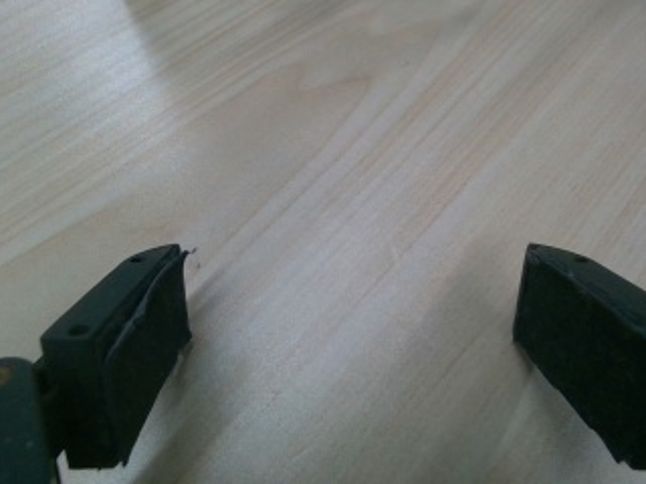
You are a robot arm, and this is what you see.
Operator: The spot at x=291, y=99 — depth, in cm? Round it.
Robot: 14 centimeters
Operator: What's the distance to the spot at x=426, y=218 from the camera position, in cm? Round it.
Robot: 12 centimeters
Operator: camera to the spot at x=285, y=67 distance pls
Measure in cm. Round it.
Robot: 15 centimeters
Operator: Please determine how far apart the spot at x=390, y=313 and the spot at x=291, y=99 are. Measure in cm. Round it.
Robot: 8 centimeters
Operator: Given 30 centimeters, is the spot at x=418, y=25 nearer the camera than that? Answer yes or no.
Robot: yes
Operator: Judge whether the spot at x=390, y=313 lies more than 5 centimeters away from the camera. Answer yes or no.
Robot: yes
